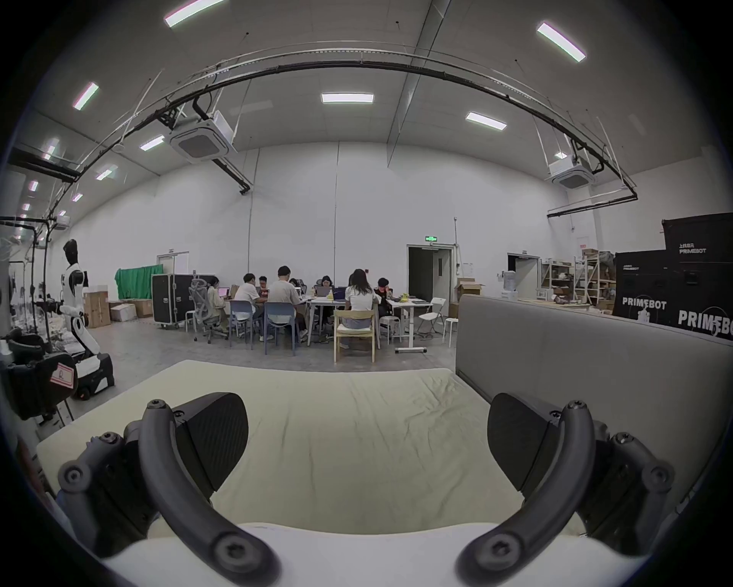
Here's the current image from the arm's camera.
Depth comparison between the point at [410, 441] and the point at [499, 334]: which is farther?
point at [499, 334]

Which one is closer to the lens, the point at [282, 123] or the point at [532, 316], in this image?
point at [532, 316]

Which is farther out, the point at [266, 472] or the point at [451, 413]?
point at [451, 413]

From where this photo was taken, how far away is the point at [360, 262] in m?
6.146

